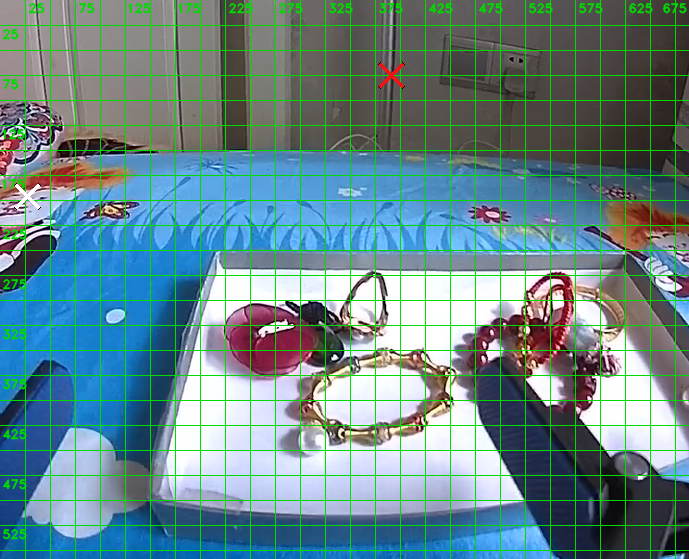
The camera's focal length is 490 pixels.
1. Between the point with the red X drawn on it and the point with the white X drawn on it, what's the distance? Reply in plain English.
Estimated: 21.9 inches.
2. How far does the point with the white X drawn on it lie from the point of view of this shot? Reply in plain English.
It's 15.0 inches away.
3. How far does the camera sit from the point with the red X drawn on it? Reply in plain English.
28.3 inches.
